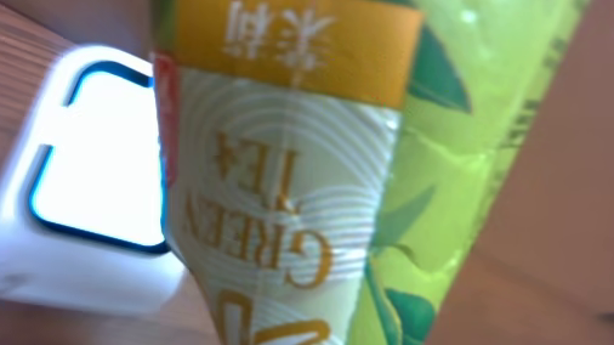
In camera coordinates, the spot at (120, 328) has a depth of 0.23 m.
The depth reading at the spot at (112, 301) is 0.20 m.
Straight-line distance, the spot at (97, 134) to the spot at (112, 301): 0.08 m.
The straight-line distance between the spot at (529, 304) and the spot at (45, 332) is 0.54 m.
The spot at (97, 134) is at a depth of 0.18 m.
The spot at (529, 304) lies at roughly 0.51 m from the camera.
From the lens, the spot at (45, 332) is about 0.21 m away.
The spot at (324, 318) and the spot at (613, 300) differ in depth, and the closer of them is the spot at (324, 318).
